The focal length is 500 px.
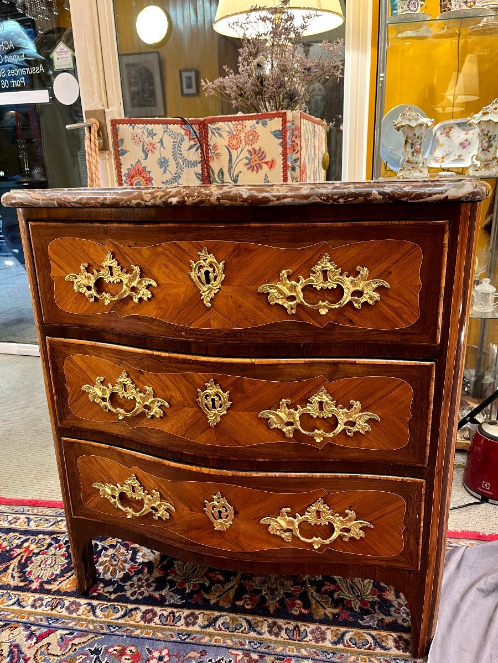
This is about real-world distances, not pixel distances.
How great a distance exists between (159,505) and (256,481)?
24 centimetres

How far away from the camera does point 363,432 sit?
3.10 ft

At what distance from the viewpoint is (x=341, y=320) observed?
90 centimetres

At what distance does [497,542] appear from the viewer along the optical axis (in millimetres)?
1368

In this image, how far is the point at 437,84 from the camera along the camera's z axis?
1860mm

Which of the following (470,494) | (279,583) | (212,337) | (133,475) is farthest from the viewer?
(470,494)

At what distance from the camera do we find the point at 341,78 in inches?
78.8

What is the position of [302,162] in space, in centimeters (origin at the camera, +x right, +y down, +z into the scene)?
(14, -45, 134)

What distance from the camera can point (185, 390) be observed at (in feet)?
3.26

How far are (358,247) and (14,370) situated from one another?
2.62 meters

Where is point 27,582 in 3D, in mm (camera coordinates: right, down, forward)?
(-598, 677, 1359)

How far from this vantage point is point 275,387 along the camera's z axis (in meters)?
0.94

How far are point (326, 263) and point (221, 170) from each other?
0.65 meters

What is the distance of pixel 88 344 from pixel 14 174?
229 cm

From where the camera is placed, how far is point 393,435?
0.94 metres

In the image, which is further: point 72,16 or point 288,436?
point 72,16

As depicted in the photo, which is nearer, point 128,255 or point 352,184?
point 352,184

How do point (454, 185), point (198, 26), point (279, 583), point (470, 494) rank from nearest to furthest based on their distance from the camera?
point (454, 185)
point (279, 583)
point (470, 494)
point (198, 26)

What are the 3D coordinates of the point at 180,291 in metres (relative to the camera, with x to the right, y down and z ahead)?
(-0.13, -0.07, 0.94)

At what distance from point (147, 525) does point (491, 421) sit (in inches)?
47.1

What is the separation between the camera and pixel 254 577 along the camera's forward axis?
4.41ft

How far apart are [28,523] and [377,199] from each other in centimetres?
146

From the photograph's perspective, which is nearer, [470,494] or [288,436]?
[288,436]
